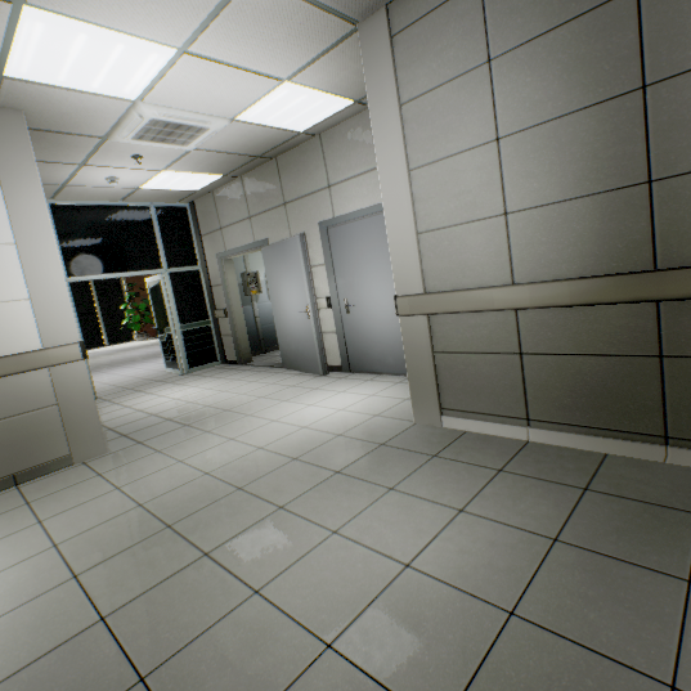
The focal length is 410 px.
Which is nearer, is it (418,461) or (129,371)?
(418,461)

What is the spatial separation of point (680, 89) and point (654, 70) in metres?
0.17

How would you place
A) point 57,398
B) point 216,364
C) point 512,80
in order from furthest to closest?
point 216,364 > point 57,398 > point 512,80

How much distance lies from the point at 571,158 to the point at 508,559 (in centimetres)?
223

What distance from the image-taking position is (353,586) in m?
1.89

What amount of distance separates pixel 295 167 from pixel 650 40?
4633 mm

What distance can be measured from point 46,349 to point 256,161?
3.86m

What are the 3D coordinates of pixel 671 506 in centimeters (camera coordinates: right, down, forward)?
(162, 80, 199)

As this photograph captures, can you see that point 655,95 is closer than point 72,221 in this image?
Yes

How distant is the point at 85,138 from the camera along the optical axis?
15.0ft

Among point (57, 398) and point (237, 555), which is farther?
point (57, 398)

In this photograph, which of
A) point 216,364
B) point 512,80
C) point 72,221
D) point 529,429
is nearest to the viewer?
point 512,80

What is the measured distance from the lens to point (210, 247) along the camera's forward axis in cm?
808

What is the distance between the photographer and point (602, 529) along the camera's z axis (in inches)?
76.0

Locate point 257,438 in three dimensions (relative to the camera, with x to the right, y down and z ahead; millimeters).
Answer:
(-817, 871, 3992)

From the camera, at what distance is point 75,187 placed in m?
6.24

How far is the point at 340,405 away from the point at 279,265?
9.08ft

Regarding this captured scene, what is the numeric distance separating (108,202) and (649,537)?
27.6 ft

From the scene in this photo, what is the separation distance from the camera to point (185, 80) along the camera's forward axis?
3.64 meters

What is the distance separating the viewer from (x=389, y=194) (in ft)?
10.8

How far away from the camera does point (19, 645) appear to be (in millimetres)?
1932

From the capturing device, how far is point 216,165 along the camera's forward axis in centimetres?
612

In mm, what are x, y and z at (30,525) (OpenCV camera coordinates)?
(-2190, 1251, 3049)
